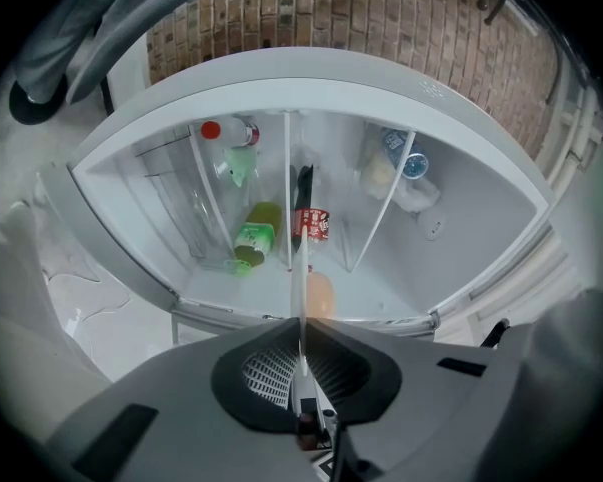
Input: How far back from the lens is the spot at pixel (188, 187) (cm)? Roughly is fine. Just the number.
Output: 30
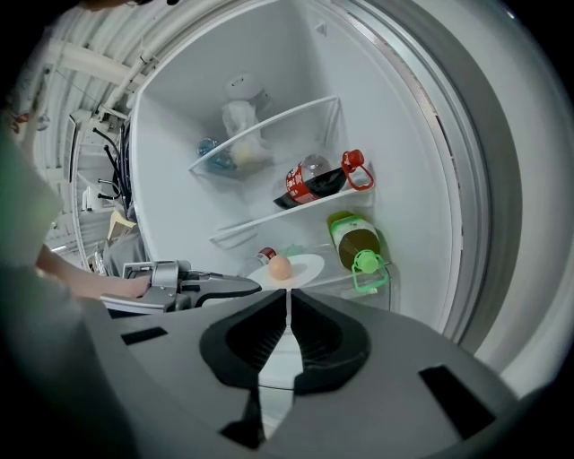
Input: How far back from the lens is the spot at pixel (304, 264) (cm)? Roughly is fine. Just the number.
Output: 24
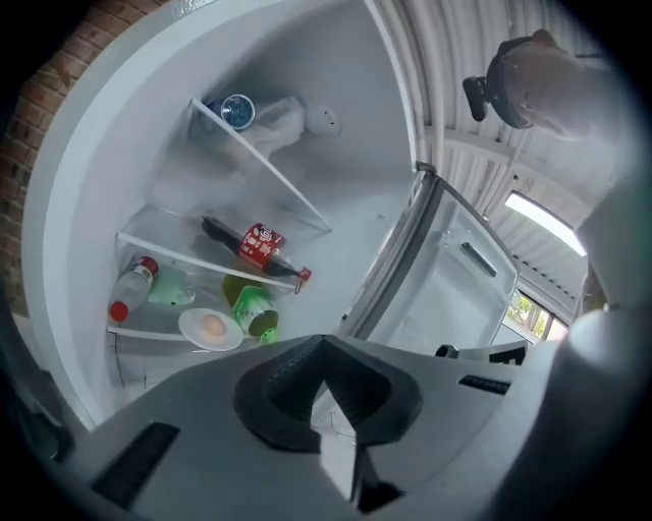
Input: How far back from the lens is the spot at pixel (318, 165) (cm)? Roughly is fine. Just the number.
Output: 50
